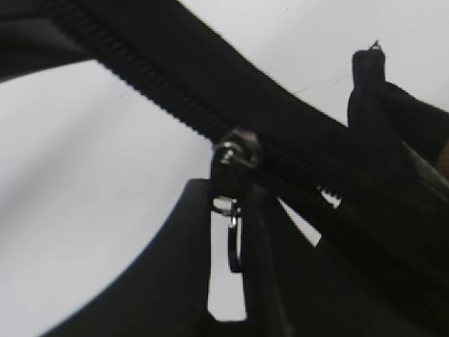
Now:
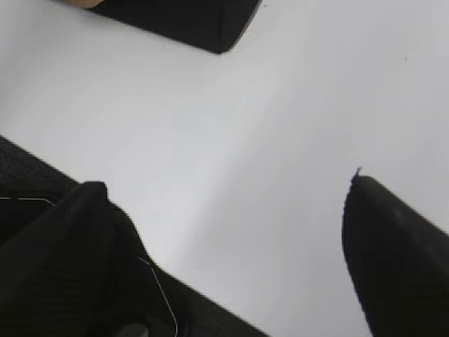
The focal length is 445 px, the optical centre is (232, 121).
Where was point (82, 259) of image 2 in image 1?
on the gripper
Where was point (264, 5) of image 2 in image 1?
out of view
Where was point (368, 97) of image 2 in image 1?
out of view
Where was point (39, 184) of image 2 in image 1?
out of view
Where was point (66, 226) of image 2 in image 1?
on the gripper
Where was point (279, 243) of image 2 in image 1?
out of view
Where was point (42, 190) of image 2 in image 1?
out of view
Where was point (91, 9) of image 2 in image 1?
out of view
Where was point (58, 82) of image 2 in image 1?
out of view
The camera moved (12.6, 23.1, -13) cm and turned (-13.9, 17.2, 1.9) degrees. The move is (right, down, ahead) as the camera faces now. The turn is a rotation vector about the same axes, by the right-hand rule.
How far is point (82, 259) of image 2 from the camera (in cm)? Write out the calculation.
Same point in image 1: it moves with the camera, so can't triangulate
Depth by eye ≈ 10.0 cm
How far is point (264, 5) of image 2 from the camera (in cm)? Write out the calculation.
Same point in image 1: out of view, so can't triangulate
Depth by eye ≈ 41.0 cm
